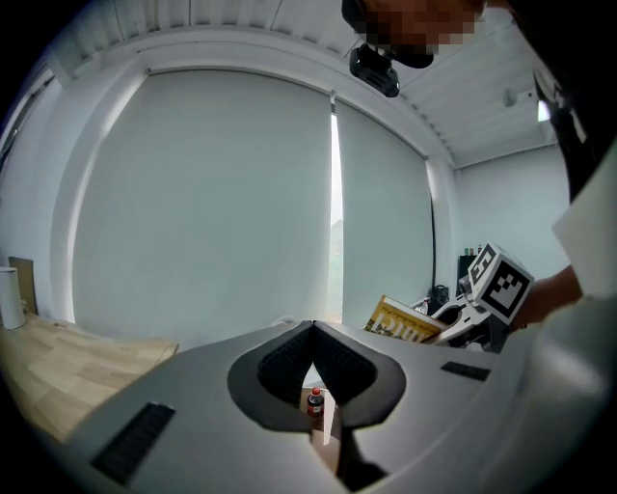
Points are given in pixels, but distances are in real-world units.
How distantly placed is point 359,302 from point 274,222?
811 mm

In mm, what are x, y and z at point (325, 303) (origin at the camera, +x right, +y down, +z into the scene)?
(103, 372, 939)

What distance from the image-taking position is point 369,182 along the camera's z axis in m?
1.08

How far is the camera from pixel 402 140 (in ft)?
4.67

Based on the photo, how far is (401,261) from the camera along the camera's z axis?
1.26m

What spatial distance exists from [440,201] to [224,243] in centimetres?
252.2

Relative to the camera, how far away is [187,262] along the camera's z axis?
59.2cm

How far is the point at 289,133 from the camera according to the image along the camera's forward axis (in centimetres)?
82.7

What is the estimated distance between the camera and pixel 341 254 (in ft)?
3.11

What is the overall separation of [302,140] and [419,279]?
6.040ft

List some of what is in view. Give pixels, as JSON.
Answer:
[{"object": "red-capped bottle", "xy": [314, 401]}]

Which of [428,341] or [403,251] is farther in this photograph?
[403,251]

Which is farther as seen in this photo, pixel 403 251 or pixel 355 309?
pixel 403 251

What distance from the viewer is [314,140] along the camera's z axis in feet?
2.97

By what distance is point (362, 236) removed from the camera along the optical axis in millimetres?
1030

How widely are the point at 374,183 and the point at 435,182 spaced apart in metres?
1.44

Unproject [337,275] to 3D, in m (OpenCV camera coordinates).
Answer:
(0.190, 0.187, 0.972)

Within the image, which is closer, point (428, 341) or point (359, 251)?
point (428, 341)
